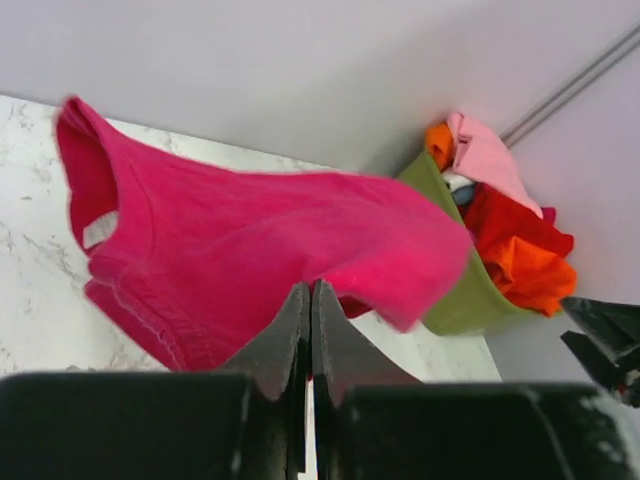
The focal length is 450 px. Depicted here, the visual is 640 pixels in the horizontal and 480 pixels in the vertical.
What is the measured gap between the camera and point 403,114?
860mm

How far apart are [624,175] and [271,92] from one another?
64.7 cm

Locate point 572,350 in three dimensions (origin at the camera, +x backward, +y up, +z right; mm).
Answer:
(-514, -126, 288)

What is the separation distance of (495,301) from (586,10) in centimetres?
50.6

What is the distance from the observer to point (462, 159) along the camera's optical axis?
0.810 meters

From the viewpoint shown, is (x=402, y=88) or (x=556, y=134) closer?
(x=402, y=88)

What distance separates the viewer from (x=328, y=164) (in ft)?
3.085

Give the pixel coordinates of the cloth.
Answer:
(253,246)

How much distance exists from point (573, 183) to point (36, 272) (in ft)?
3.005

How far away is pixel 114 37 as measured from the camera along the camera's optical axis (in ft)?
1.937

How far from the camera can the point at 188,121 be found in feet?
2.455

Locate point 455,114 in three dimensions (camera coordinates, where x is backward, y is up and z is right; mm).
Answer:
(-868, 243, 261)

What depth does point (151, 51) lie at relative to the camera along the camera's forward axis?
2.035 feet

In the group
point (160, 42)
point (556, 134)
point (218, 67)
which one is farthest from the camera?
point (556, 134)

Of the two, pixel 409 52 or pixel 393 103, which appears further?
pixel 393 103

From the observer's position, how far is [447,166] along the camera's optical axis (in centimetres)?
84.0

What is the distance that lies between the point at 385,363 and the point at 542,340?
0.925 metres

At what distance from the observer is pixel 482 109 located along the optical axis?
900 millimetres
